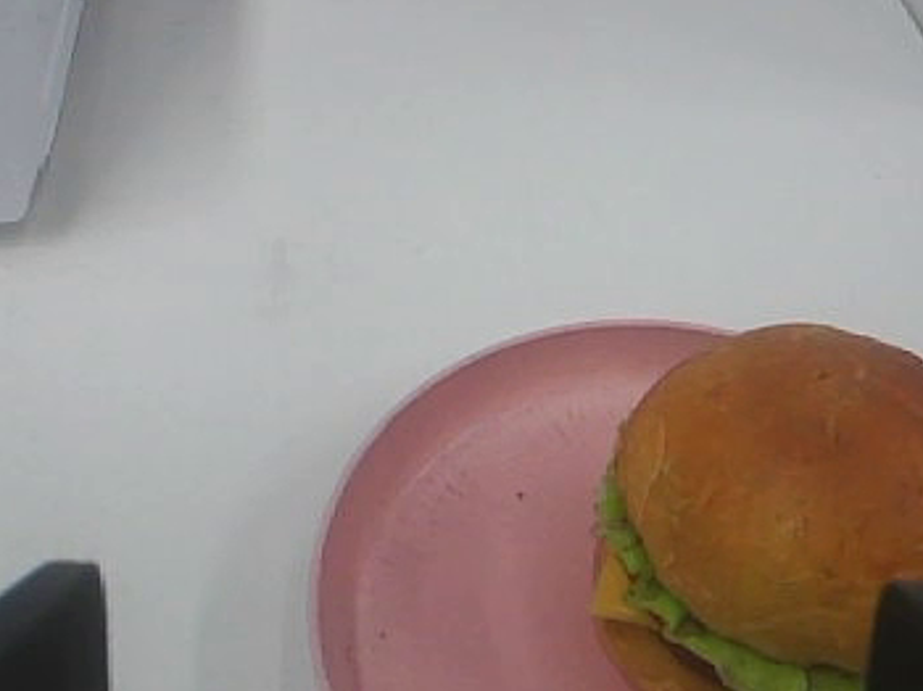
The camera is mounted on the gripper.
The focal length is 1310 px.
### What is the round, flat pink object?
It is a pink plate.

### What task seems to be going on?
Picking up or placing a burger

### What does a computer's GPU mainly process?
Graphics and parallel computations

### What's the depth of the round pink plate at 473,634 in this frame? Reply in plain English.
That's 39.8 centimetres.

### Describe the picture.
A burger with lettuce and cheese sits on a pink plate on a white surface, with dark gripper tips at the bottom corners and part of a pale gray object at the top left.

